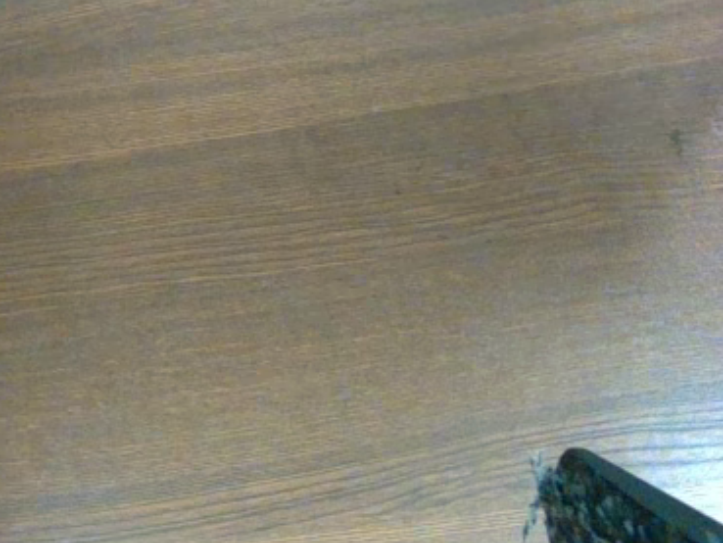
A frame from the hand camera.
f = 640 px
The estimated depth of the point at (373, 265) from the camera is 45.6 cm.
The point at (177, 149) is at a depth of 45.2 cm.
The point at (114, 65) and the point at (177, 149) are 8.4 cm apart.
The point at (290, 155) has a depth from the camera of 46.0 cm.
The 3D distance between the point at (373, 265) and the point at (222, 138) comes to 14.4 cm.
